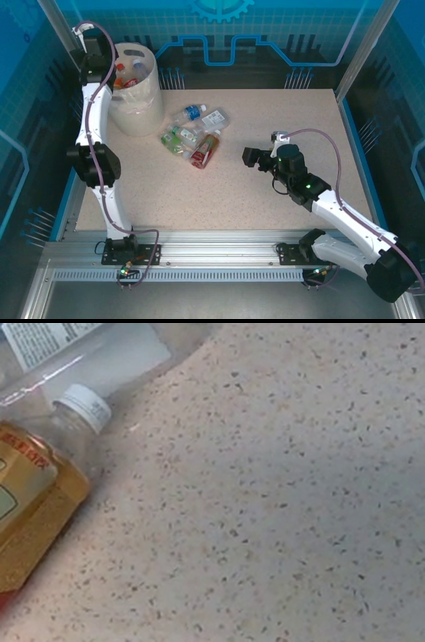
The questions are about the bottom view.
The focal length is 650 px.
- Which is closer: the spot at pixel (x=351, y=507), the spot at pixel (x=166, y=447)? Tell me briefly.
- Pretty sure it's the spot at pixel (x=351, y=507).
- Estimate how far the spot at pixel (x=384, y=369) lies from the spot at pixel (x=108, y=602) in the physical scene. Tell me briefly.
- It's about 0.192 meters.
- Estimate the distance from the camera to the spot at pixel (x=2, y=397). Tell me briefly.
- Roughly 0.369 meters from the viewpoint.
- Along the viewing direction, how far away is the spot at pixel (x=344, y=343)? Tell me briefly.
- The depth is 0.381 meters.
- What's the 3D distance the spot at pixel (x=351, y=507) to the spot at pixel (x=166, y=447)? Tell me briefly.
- Looks like 0.110 meters.
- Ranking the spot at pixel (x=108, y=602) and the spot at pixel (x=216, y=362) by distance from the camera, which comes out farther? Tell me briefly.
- The spot at pixel (x=216, y=362), I'd say.
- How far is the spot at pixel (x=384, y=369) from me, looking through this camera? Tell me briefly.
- 0.364 meters.
